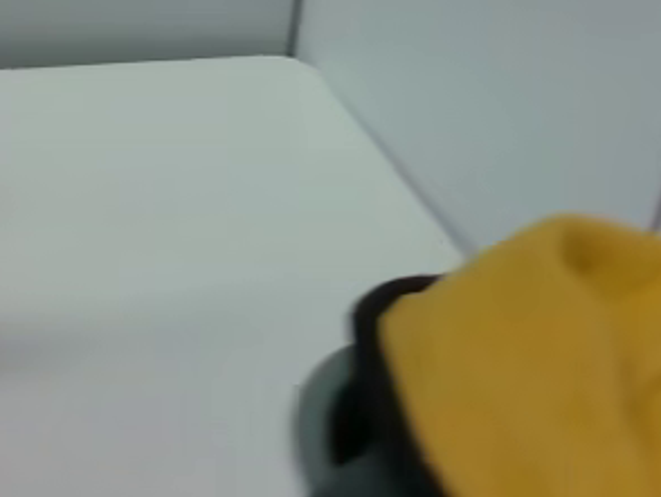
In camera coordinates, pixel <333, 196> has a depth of 32.0 inches.
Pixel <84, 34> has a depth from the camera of 35.6 inches.
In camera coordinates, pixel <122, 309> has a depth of 27.3 inches.
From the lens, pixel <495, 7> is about 29.3 inches away.
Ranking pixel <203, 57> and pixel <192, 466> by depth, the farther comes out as pixel <203, 57>.
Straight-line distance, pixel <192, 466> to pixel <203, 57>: 16.2 inches.
